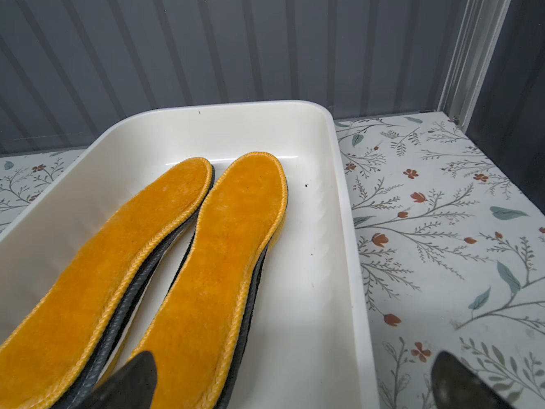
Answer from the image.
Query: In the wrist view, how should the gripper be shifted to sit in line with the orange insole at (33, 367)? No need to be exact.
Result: Left 16 cm and down 6 cm
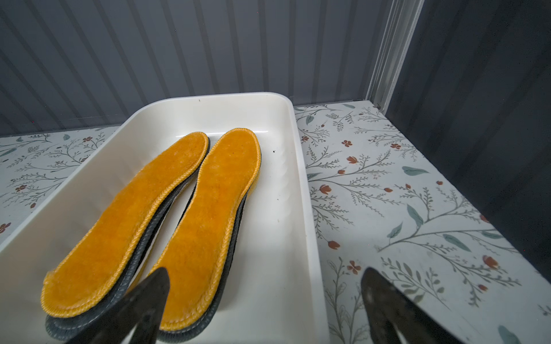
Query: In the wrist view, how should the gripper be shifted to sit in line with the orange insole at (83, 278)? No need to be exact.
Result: Left 16 cm and down 6 cm
